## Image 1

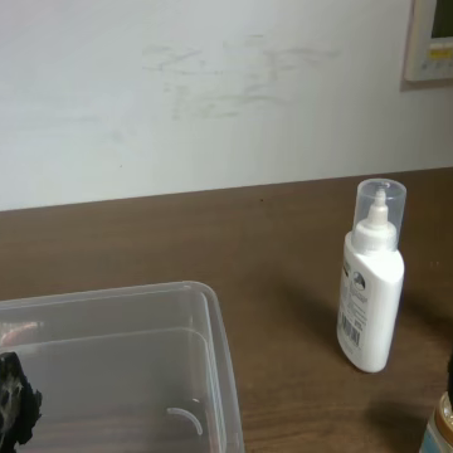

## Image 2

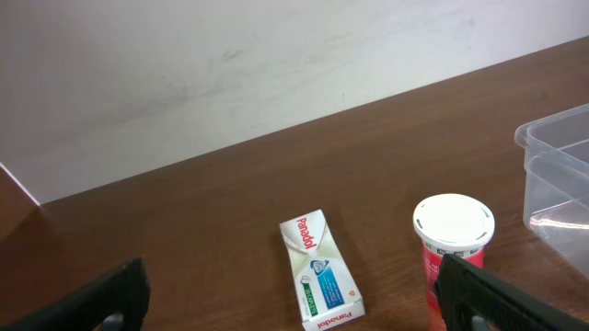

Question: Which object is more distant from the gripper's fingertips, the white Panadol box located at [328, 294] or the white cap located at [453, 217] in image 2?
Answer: the white Panadol box

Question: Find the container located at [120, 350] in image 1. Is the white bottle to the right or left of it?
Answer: right

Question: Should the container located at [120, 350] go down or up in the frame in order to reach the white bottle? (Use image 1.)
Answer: up

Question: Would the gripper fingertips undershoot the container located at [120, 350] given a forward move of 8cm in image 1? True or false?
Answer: true

